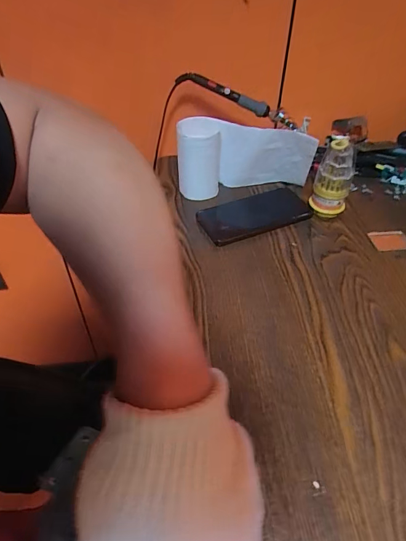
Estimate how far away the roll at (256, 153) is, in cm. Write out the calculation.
Opposite edges: (177, 154), (315, 154)
Physical size across the line of sight ≈ 20.8 cm
Size in the image = 315 - 177 = 138 px
Focal length ≈ 380 px
Depth = focal length × physical size / size in the image = 380 × 20.8 / 138 = 57.3 cm
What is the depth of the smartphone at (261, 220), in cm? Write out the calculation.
Opposite edges: (204, 231), (305, 201)
Physical size across the line of sight ≈ 15.5 cm
Size in the image = √((305 - 204)² + (231 - 201)²) = 105 px
Depth = focal length × physical size / size in the image = 380 × 15.5 / 105 = 56.1 cm
